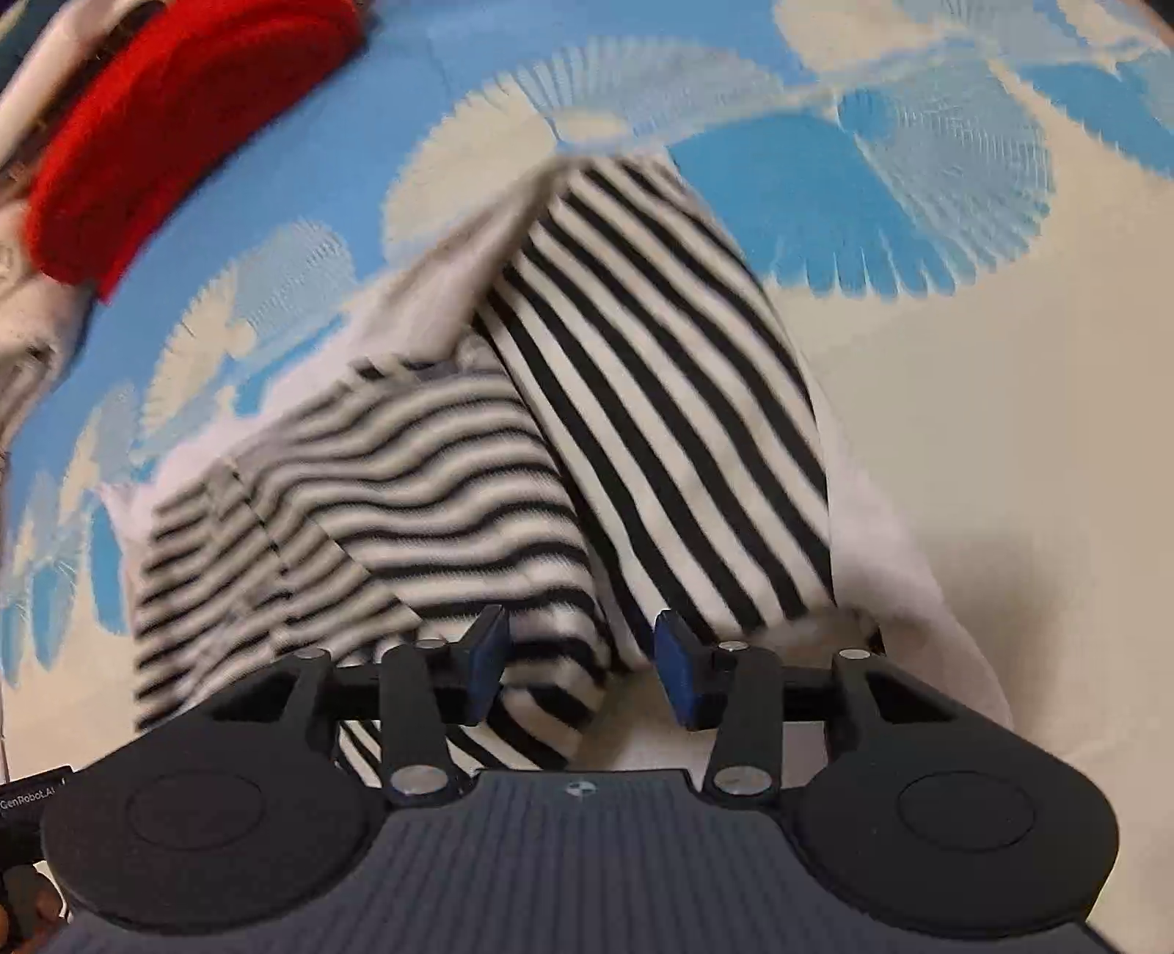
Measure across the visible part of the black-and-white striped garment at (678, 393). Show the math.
Physical size ≈ 10.7 cm
Endpoints: (552, 447), (790, 347)
Size in pixels = √((790 - 552)² + (447 - 347)²) = 258 px
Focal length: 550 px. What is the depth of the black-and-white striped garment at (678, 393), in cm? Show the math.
Distance from the camera = focal length · physical size / size in pixels = 550 · 10.7 / 258 = 22.8 cm
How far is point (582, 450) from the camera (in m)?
0.22
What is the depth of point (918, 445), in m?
0.19
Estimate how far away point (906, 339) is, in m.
0.20
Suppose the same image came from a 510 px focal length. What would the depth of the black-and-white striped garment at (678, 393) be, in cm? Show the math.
Distance from the camera = focal length · physical size / size in pixels = 510 · 10.7 / 258 = 21.2 cm
